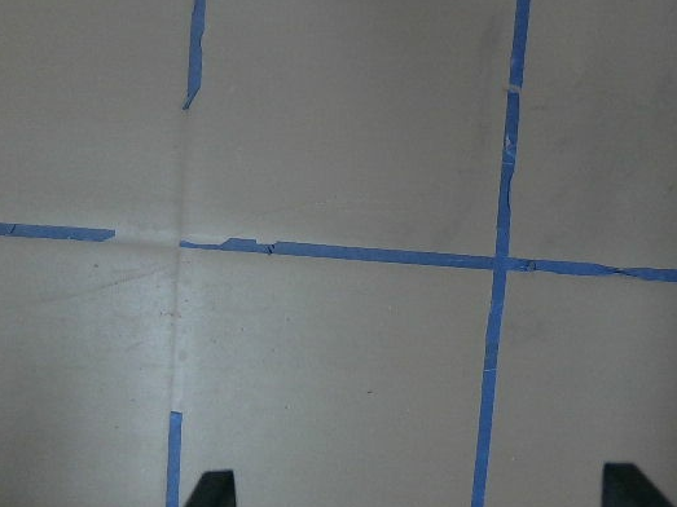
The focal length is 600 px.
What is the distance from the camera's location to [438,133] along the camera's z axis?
18.09 inches

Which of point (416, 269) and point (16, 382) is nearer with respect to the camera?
point (416, 269)

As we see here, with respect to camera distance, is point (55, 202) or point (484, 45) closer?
point (484, 45)

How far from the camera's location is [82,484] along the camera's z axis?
50.1 centimetres

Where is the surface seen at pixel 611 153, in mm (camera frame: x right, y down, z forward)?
(208, -77, 451)

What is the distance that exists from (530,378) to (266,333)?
0.212 meters

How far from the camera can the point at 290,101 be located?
466mm

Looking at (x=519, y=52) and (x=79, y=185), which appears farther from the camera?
(x=79, y=185)

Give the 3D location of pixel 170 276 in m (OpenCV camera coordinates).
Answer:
(-0.132, 0.018, 0.483)

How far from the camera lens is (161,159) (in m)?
0.477

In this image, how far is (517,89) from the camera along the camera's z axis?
45.3cm

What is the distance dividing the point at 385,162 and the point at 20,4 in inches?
12.01

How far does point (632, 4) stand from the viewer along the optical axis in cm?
44.2

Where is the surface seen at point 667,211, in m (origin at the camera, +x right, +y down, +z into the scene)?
(0.252, -0.032, 0.450)

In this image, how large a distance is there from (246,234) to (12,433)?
10.01 inches

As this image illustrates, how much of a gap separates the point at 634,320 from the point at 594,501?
0.492ft

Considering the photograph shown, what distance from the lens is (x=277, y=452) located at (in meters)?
0.486

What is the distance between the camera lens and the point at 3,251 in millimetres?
491

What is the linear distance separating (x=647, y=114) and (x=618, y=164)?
0.044m

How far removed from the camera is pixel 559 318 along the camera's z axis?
0.462m

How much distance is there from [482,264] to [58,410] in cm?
36.0
